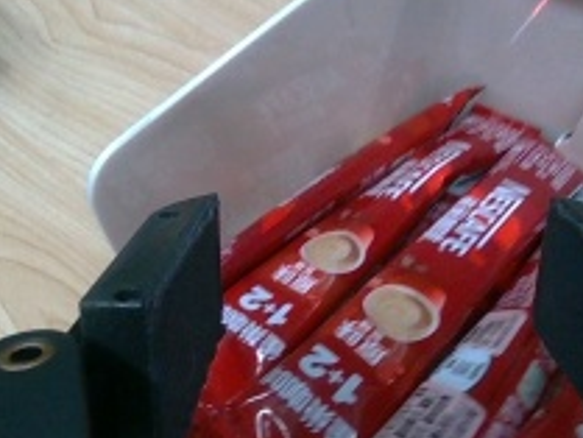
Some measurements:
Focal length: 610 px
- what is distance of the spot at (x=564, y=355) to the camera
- Around 8.8 cm.
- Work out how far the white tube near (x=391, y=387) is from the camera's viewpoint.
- White tube not found.
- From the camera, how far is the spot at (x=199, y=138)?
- Around 13.0 cm.
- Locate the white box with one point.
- (x=288, y=90)
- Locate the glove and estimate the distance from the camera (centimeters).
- Not in view.
